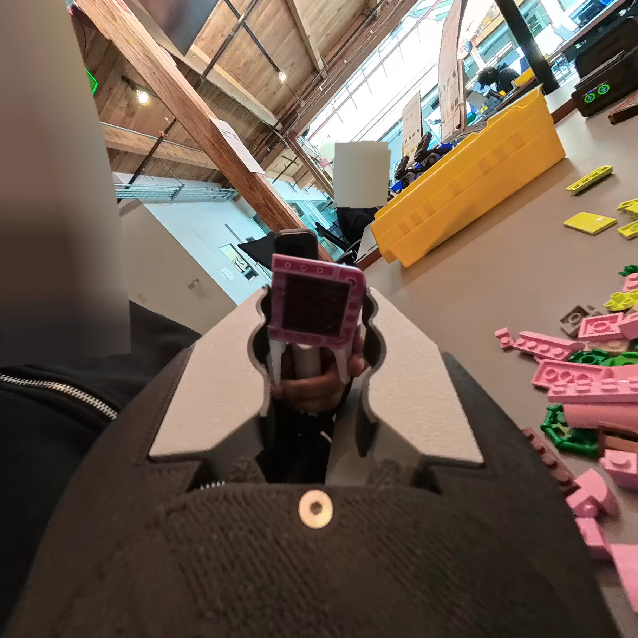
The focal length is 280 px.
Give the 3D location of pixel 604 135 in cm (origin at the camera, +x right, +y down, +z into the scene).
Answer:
(37.8, -24.4, 37.1)

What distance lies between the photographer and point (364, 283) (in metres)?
0.139

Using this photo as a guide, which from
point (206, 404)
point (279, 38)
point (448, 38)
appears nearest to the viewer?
point (206, 404)

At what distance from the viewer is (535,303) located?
0.210m

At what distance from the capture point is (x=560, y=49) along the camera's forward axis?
2.059m

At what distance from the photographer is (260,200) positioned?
6.297 feet

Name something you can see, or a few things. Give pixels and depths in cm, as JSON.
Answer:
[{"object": "yellow bin", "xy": [473, 181], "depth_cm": 42.8}]

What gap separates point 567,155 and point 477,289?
0.311m

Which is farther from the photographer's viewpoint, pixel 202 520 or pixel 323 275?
pixel 323 275

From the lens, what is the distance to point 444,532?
48 millimetres

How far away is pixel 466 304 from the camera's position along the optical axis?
275 mm

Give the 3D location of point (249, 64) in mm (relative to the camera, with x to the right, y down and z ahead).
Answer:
(-984, -3630, 3953)

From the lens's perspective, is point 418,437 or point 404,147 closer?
point 418,437

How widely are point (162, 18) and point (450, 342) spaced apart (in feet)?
9.127

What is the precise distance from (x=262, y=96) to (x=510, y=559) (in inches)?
244.06

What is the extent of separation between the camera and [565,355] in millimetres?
152

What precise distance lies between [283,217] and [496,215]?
1.700 meters

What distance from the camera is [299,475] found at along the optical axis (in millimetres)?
225
